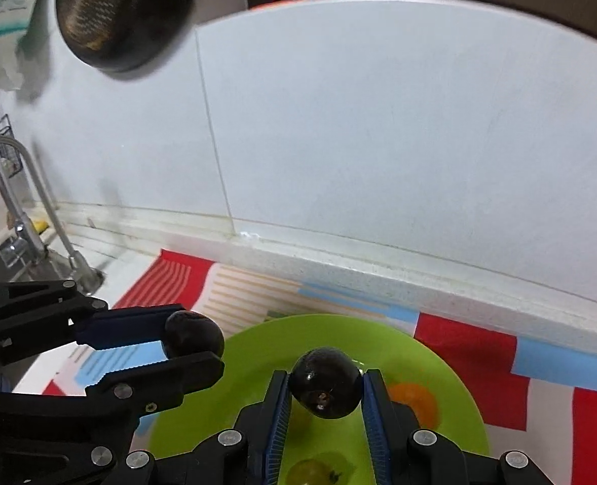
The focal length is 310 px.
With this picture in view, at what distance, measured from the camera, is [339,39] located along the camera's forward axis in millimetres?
166

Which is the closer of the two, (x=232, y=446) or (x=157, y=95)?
(x=232, y=446)

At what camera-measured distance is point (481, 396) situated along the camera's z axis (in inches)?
6.92

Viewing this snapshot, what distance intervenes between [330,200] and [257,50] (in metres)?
0.13

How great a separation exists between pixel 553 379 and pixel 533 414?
0.04 meters

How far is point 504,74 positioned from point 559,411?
0.24m

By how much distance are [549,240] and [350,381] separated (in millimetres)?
177

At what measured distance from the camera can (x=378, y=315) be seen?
236 mm

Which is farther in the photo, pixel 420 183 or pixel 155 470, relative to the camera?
pixel 420 183

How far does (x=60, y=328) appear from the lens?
4.30 inches

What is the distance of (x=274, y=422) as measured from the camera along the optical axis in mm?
80

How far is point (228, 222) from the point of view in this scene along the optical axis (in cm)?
30.6

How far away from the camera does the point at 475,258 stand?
205 millimetres

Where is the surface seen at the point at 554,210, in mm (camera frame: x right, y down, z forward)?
(166, -30, 154)

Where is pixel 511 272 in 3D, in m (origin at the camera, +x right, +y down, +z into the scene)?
(0.159, 0.017, 0.194)

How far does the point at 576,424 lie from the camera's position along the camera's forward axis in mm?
134

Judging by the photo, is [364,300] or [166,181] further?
[166,181]

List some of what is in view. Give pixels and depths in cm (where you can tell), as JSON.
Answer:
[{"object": "green fruit", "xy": [307, 474], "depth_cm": 13.3}, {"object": "pan", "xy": [129, 7]}, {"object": "plate", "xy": [453, 403], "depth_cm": 16.3}]
